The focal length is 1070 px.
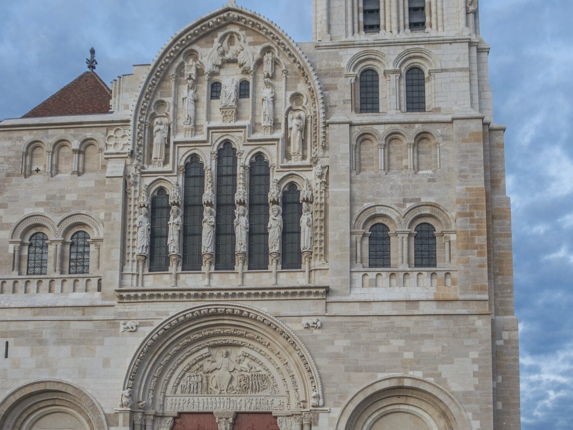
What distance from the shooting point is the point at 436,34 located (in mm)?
33378

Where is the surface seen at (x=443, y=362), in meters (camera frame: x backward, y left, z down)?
(-30.32, -4.41, 4.15)

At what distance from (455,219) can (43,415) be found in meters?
13.5

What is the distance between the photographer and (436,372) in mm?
30284

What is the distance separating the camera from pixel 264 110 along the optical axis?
33155 mm

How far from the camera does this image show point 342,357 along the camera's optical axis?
3063cm

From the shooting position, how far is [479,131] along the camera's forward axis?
31.9m

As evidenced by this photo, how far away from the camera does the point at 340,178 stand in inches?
1264

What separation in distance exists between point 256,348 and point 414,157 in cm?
740

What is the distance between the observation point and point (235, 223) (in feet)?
106

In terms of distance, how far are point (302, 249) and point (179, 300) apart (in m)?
3.92

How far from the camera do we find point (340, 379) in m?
30.5

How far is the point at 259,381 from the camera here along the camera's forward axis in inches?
1246

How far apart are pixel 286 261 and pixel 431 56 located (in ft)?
25.7

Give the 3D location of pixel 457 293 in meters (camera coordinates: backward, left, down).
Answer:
(-30.79, -4.91, 2.25)

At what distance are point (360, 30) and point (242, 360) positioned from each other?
11060 millimetres

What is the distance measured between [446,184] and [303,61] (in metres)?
5.83

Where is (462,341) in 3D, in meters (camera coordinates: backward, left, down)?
(-30.41, -4.96, 3.57)
